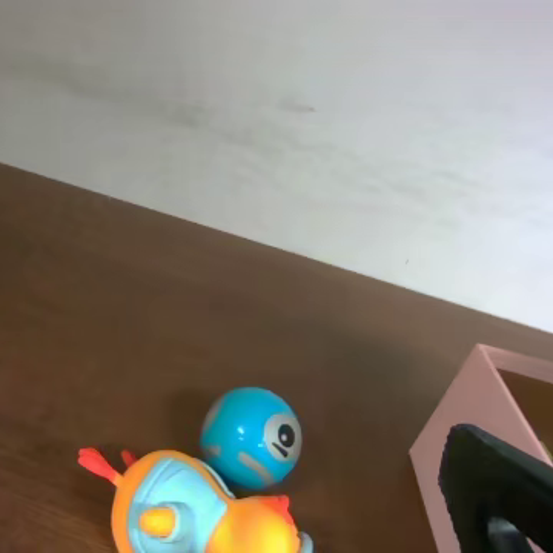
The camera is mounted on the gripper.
| gripper-frame up/down to the orange-and-blue duck toy | 12 cm down |
| the orange-and-blue duck toy side relative to gripper (left/right) | left |
| the blue ball sideways distance from gripper | 2 cm right |
